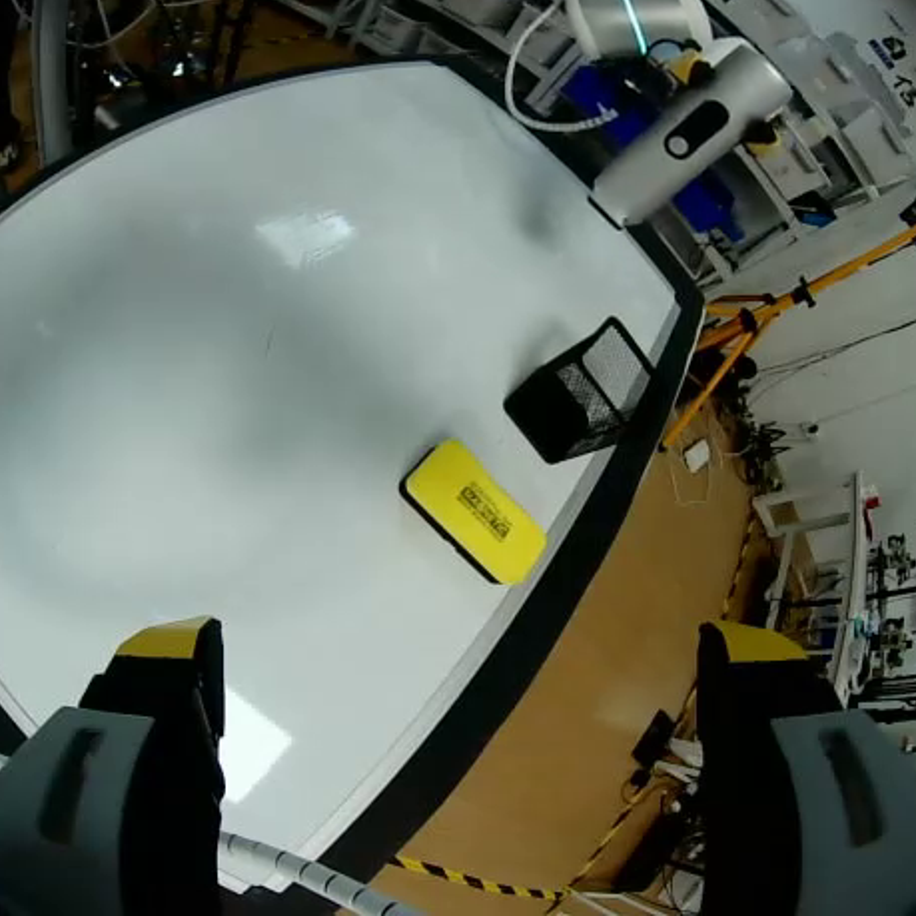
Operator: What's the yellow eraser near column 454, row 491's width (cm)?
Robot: 5.2 centimetres
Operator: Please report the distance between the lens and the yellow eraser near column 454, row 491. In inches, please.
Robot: It's 11.2 inches away.
